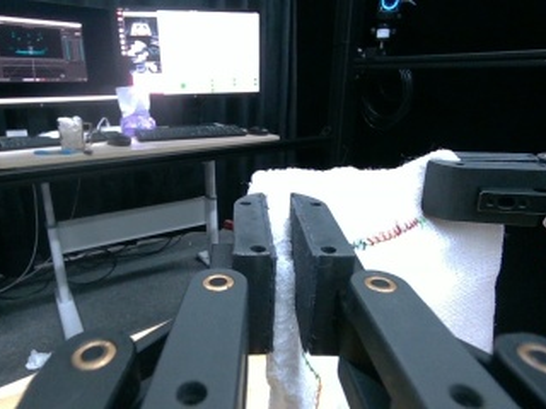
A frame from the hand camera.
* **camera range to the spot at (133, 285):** 1.8 m.
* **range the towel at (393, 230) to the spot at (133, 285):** 1.8 m.
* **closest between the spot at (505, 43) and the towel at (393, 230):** The towel at (393, 230).
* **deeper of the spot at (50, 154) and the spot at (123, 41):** The spot at (123, 41).
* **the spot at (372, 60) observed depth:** 1.4 m.
